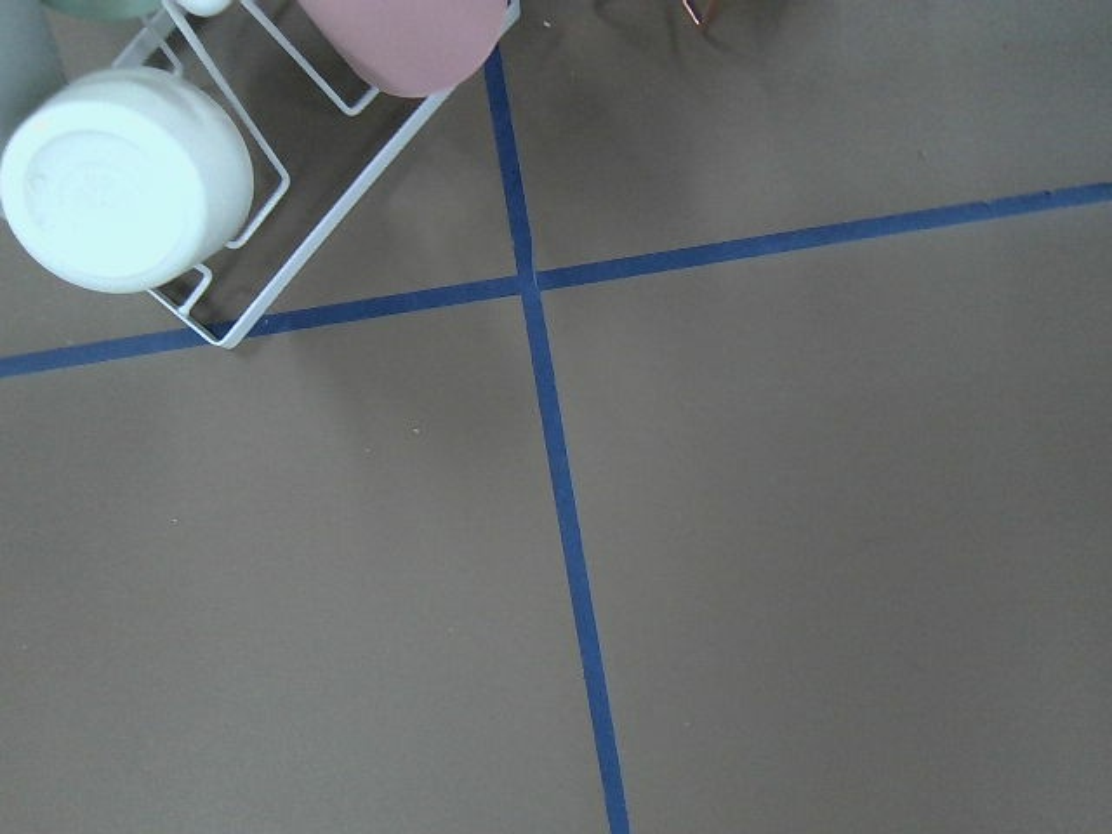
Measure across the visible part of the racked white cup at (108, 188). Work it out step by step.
True size ≈ 8.0 cm
Edges: (21, 241), (228, 117)
Size in the image = √((228 - 21)² + (241 - 117)²) = 241 px
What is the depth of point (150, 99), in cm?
24.8
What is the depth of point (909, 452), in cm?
39.1
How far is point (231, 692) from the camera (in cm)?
38.7
